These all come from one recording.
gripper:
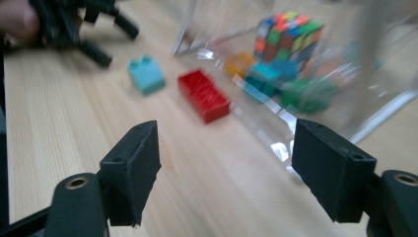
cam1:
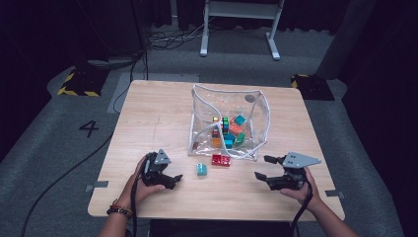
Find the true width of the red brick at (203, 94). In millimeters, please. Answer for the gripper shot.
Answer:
About 32 mm.
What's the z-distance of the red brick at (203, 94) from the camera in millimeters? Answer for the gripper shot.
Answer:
About 227 mm.
